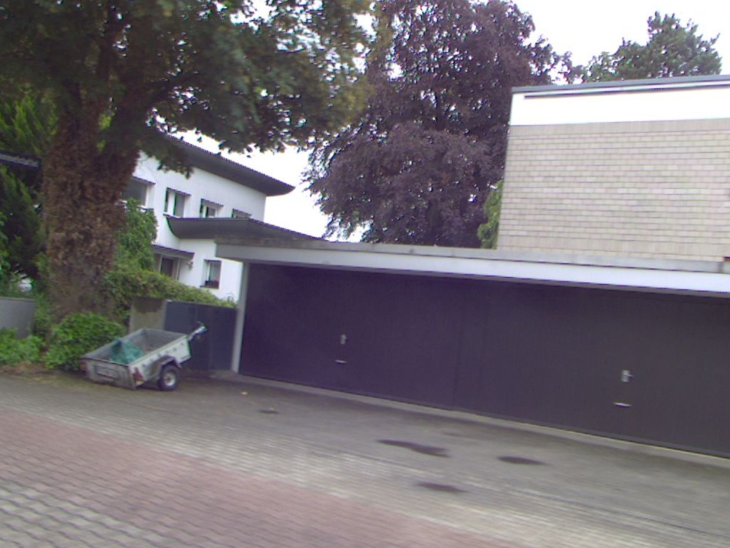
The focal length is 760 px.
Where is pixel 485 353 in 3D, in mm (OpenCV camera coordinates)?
(2010, 1281, 12556)

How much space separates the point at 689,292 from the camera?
34.2 ft

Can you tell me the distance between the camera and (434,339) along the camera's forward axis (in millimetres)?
13049

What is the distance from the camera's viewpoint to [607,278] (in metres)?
10.9

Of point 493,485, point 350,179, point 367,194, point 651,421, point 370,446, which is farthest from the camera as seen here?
point 367,194

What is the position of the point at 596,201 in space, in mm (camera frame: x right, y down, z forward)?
(5308, -1573, 17436)

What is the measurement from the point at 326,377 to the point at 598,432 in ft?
16.8

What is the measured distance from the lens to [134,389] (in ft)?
36.5

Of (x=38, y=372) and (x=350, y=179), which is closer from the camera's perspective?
(x=38, y=372)

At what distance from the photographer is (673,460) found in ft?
32.9

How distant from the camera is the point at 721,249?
15.9m

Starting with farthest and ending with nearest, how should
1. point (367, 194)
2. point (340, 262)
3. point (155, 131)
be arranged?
point (367, 194) → point (340, 262) → point (155, 131)

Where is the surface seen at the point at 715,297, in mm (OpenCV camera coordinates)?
(5027, 330, 10753)

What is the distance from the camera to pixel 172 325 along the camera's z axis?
13819mm

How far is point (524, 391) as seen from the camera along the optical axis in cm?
1209

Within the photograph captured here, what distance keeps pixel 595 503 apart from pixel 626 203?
11.6m

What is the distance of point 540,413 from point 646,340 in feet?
6.42

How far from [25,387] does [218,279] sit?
23.6m

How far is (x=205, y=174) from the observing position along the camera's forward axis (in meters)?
35.3

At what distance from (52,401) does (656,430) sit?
326 inches

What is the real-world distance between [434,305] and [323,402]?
2540 millimetres

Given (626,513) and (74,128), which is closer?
(626,513)

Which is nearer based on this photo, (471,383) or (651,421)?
(651,421)
